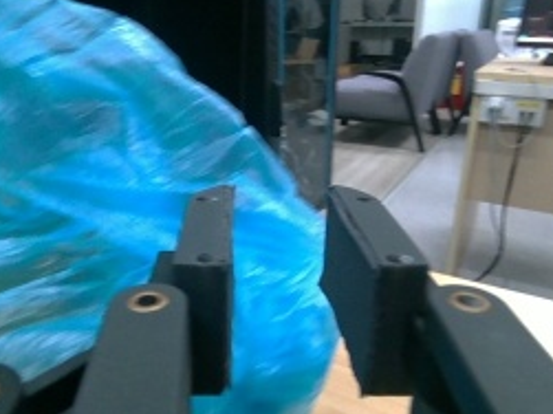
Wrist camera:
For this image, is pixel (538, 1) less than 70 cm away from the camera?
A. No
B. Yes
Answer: A.
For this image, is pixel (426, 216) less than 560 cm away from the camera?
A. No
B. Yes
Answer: B.
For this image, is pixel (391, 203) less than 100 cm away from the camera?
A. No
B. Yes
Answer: A.
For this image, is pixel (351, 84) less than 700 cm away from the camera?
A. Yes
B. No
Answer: A.
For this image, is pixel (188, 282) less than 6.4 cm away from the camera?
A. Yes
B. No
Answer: B.
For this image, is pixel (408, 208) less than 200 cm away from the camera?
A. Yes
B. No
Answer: B.
